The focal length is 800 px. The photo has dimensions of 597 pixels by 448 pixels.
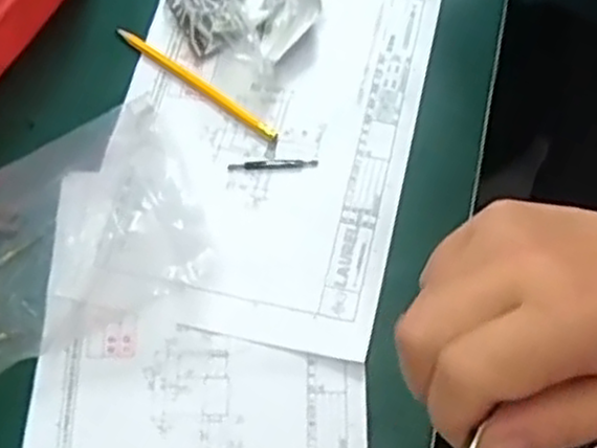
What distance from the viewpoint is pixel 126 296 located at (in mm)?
527

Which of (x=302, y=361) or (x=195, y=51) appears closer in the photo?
(x=302, y=361)

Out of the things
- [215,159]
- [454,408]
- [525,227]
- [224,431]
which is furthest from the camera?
[215,159]

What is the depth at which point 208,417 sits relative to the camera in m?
0.500

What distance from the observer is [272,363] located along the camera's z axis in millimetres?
509

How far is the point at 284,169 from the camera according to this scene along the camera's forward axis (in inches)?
21.88

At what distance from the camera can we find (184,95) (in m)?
0.576

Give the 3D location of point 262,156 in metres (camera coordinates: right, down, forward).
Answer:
(-0.025, -0.047, 0.559)

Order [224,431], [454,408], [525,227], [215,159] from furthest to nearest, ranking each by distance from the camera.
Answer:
[215,159] > [224,431] > [525,227] > [454,408]

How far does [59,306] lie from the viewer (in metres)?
0.526

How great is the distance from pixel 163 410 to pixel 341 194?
184 millimetres

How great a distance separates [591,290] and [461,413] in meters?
0.054

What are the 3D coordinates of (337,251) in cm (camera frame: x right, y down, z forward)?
(2.6, 1.8, 53.2)

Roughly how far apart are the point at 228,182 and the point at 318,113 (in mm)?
81

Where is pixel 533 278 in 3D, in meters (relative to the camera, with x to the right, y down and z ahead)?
(0.071, 0.017, 0.243)

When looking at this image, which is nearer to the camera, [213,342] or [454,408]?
[454,408]

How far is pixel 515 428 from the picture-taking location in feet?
0.793

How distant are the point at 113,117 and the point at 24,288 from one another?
128 millimetres

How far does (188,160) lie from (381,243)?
0.147 m

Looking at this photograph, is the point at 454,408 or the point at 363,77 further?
the point at 363,77

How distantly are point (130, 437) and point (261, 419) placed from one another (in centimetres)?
8.2

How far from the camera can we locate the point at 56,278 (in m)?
0.531

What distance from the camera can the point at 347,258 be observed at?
20.87 inches
